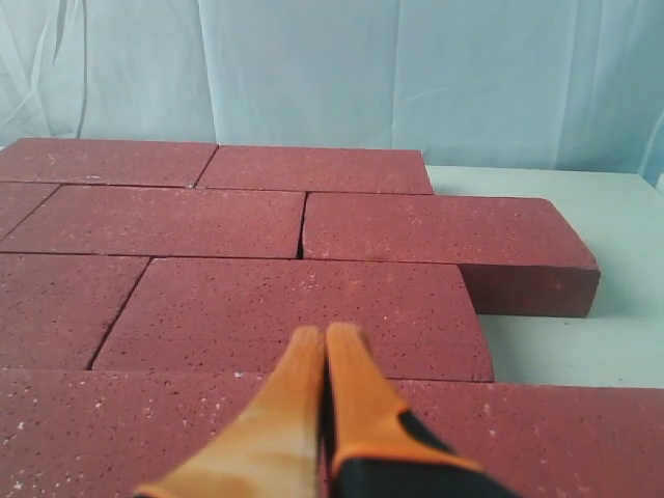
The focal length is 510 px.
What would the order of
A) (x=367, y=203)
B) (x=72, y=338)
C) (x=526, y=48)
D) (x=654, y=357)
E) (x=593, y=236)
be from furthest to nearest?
(x=526, y=48), (x=593, y=236), (x=367, y=203), (x=654, y=357), (x=72, y=338)

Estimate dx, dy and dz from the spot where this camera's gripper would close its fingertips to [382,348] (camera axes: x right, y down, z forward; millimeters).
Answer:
(33, 44, 198)

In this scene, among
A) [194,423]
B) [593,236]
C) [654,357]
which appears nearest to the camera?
[194,423]

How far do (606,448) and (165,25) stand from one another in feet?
2.092

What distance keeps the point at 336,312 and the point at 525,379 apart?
0.144m

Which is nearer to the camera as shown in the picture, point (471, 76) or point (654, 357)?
point (654, 357)

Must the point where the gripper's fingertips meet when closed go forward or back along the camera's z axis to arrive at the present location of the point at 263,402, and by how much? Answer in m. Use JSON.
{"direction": "back", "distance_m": 0.038}

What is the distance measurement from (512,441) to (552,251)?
7.77 inches

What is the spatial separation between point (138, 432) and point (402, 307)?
0.179 meters

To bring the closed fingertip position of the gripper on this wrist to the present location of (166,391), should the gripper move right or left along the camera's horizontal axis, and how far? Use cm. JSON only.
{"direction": "left", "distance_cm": 9.0}

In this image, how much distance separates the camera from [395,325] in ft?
1.107

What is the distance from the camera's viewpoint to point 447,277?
383mm

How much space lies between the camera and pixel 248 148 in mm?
598

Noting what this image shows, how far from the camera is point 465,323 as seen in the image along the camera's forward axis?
34.1 centimetres

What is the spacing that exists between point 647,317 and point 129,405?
0.398 metres

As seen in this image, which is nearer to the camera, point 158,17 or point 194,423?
point 194,423

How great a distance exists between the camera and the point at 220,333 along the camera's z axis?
328mm

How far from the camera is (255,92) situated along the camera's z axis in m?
0.684

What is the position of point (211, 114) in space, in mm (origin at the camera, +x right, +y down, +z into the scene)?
(-164, -154, 703)

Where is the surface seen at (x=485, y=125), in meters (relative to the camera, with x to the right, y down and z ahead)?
(0.205, -0.135, 0.682)

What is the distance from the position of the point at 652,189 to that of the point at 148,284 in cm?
59.4

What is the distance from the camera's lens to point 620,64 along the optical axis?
2.081ft

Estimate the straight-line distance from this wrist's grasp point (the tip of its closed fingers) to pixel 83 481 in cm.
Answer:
18.7

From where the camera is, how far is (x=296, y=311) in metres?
0.346

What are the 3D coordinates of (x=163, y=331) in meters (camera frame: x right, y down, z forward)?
(-0.107, 0.067, 0.329)

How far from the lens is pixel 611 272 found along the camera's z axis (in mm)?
479

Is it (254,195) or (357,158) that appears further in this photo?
(357,158)
